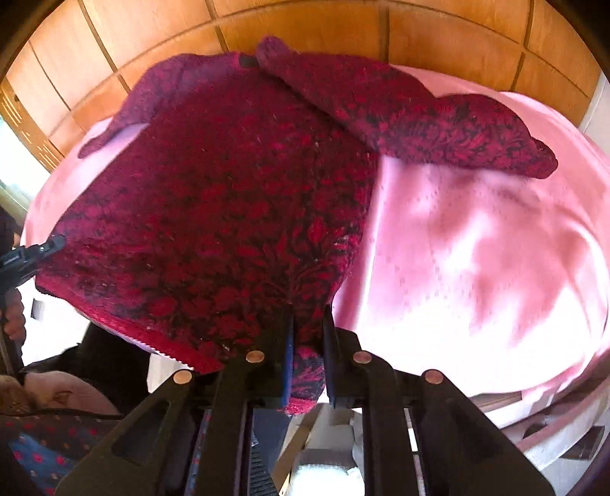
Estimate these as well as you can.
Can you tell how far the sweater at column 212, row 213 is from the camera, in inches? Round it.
approximately 7 inches

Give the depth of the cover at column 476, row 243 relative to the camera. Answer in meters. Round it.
approximately 0.16 meters

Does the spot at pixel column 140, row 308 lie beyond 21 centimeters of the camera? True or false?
false

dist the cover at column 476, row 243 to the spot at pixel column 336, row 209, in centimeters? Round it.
approximately 12 centimeters

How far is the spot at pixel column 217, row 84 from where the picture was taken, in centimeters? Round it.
approximately 29 centimeters

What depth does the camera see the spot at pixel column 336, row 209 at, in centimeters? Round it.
approximately 16 centimeters

